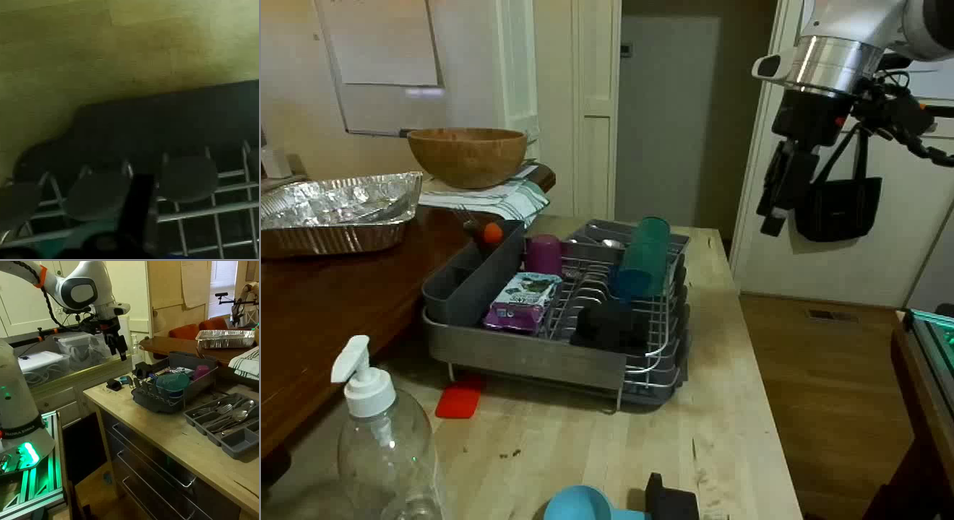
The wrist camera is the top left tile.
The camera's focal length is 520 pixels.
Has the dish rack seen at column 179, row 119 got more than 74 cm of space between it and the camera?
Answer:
No.
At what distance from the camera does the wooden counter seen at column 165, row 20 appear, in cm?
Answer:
40.8 cm.
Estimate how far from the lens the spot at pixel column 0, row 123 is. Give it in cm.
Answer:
45.6 cm.
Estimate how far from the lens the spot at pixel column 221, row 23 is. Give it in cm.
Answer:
40.5 cm.
